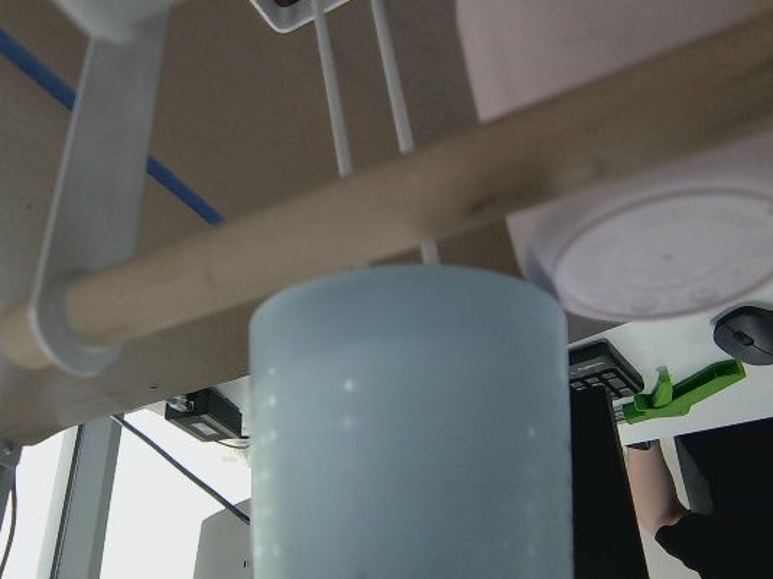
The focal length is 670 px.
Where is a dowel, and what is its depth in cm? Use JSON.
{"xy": [390, 215], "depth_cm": 9.1}
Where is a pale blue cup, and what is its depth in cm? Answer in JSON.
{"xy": [405, 445], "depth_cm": 9.8}
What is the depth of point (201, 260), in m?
0.103
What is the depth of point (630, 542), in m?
0.432
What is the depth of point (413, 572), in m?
0.096
